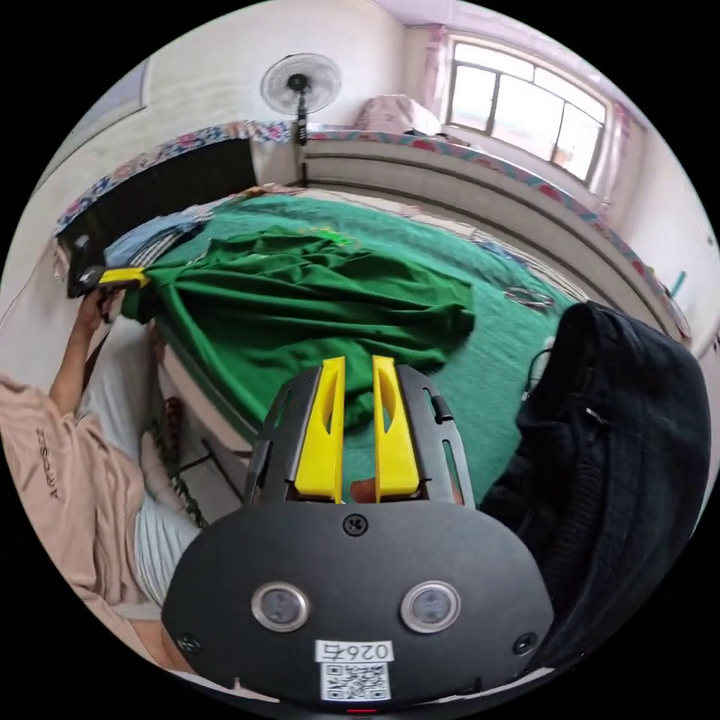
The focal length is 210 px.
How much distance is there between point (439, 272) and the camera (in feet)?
1.599

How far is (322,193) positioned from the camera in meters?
0.916

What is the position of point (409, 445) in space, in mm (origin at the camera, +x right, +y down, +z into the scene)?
(18, 29, 71)

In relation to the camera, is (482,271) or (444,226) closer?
(482,271)

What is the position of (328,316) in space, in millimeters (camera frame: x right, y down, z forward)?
(-59, -87, 373)

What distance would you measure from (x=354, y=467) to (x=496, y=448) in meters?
0.221

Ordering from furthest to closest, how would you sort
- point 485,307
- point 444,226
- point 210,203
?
point 210,203 > point 444,226 > point 485,307

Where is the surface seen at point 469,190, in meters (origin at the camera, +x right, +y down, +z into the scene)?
(0.754, -1.197, 1.041)

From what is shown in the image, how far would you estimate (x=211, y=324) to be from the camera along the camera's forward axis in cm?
37.3

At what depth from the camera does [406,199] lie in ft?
4.329

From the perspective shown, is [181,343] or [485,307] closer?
[181,343]

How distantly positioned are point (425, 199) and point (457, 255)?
1147 millimetres

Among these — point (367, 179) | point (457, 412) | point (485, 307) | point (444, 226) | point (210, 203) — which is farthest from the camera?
point (367, 179)

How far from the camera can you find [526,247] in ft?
3.614

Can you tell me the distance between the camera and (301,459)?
0.221 ft

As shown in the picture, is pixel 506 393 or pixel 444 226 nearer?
pixel 506 393

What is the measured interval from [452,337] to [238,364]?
0.403m

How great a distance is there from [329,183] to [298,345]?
1.940m

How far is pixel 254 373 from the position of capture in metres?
0.323

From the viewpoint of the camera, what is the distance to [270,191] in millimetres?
899

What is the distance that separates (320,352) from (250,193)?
122.4 cm

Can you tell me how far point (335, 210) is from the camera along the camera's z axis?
69.2 cm

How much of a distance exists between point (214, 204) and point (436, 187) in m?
1.510
